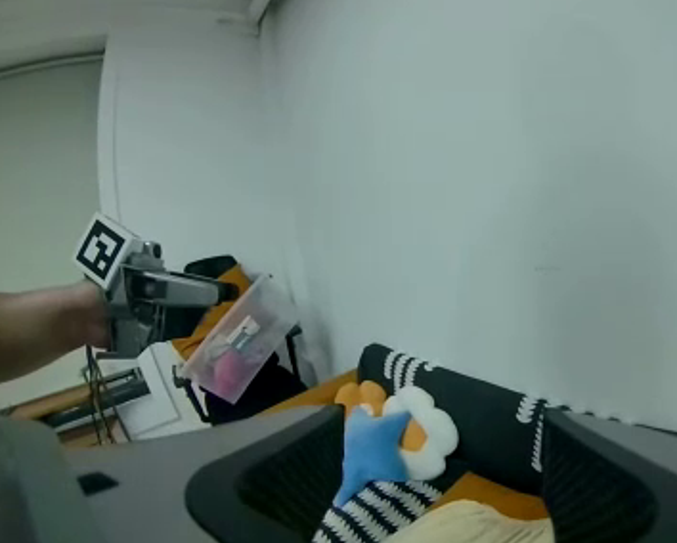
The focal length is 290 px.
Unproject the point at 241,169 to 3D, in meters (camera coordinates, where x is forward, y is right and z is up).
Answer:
(1.873, -0.637, 0.636)

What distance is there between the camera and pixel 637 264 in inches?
14.20

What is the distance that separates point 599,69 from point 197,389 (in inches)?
77.87

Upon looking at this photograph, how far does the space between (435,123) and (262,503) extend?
2.999 feet

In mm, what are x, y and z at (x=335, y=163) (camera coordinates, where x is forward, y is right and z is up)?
(1314, -29, 490)

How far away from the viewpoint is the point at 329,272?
1.58m

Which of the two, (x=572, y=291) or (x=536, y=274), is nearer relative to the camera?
(x=572, y=291)

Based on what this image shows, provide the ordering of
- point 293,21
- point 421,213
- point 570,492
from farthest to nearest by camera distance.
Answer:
point 293,21 → point 421,213 → point 570,492

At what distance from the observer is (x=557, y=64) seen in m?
0.42

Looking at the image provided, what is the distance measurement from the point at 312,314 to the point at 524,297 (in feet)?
4.88

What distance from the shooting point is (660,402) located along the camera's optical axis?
1.088 ft

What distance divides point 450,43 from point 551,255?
0.67 m

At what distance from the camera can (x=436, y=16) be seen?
0.68 metres

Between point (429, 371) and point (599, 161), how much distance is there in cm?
86.5

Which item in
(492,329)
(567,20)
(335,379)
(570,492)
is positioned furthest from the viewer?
(335,379)

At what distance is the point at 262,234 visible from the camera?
194.6cm

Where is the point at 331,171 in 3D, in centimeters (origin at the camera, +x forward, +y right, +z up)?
(135.5, -4.6, 46.7)

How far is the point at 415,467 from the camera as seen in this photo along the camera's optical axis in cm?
81.7

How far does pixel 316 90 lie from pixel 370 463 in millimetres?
1621

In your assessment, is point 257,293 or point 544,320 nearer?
point 544,320

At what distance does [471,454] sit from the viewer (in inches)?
30.06

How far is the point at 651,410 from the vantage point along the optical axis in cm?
35.2

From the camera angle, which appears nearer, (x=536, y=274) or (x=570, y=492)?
(x=570, y=492)
